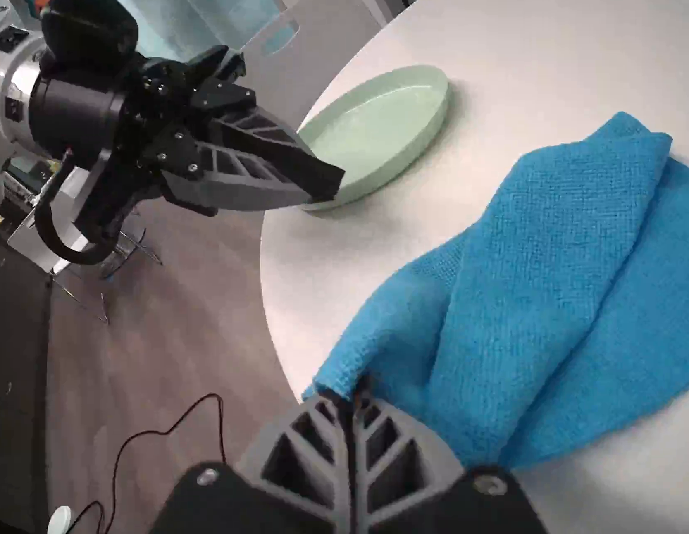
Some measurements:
What's the camera's distance to the mint-green plate at (380, 134) in inches? Leave out the unit.
Answer:
14.6
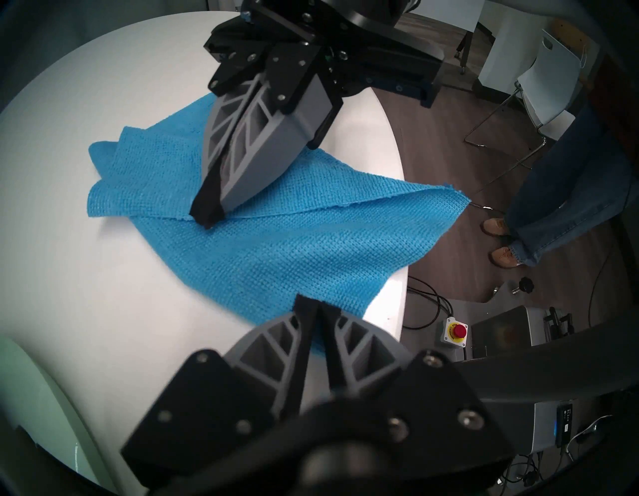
What's the camera's distance to the point at (530, 331) in inches? Leave out the unit.
Answer:
19.7
